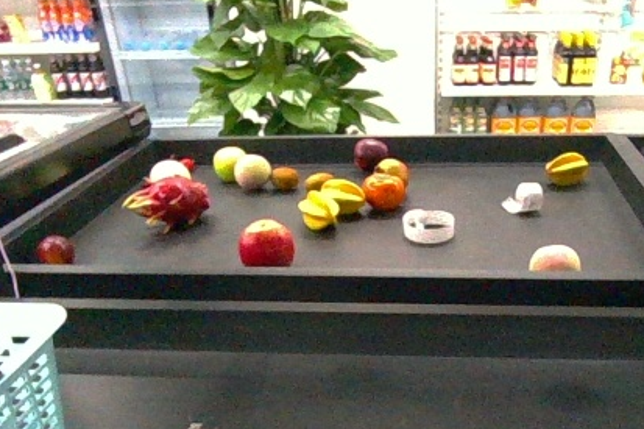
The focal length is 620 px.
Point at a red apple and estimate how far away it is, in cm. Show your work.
Position in the image: (265, 239)
Edges: (239, 242), (293, 242)
Span in the image = 293 - 239 = 54 px
Actual span ≈ 9.1 cm
Depth = focal length * actual span / span in the image = 620 * 9.1 / 54 = 104.5 cm
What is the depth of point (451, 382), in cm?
80.1
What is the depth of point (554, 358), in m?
0.838
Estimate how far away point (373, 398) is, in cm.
77.8
